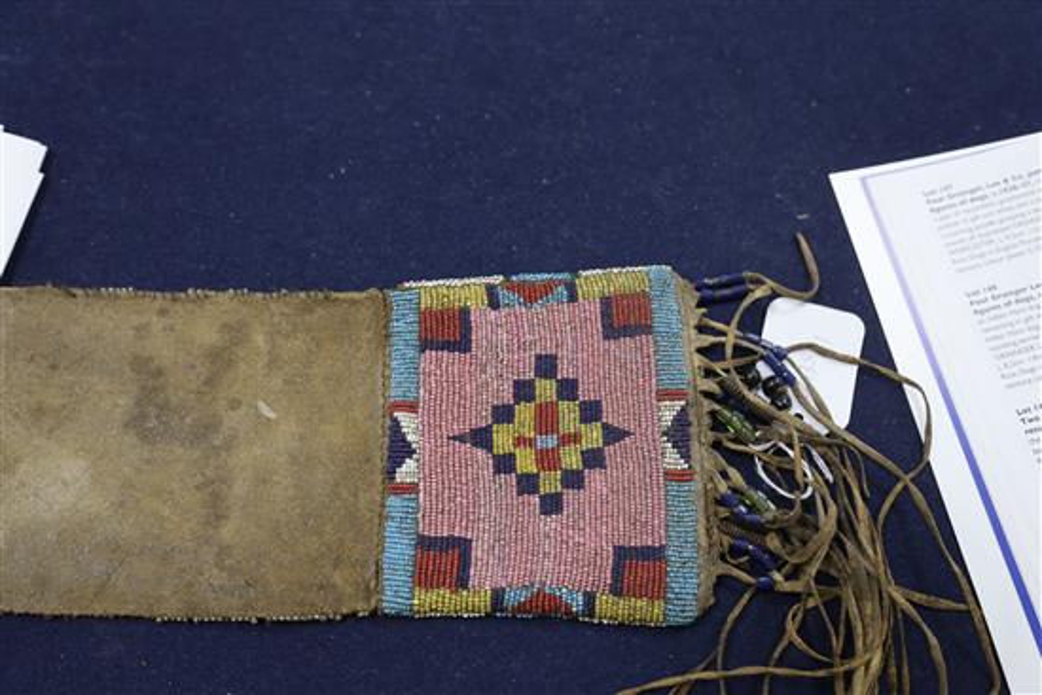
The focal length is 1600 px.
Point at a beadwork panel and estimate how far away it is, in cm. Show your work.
Location: (538, 449)
Edge pixels: (531, 275), (546, 612)
Apparent size = √((546 - 531)² + (612 - 275)²) = 337 px
True size ≈ 13.1 cm
Depth = focal length × true size / apparent size = 1600 × 13.1 / 337 = 62.2 cm
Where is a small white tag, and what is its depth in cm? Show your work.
Location: (815, 364)
Edge pixels: (792, 300), (849, 421)
Apparent size = √((849 - 792)² + (421 - 300)²) = 134 px
True size ≈ 5.5 cm
Depth = focal length × true size / apparent size = 1600 × 5.5 / 134 = 65.7 cm
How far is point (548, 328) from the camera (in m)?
0.63
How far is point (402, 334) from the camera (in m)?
0.63
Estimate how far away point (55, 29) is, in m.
0.68
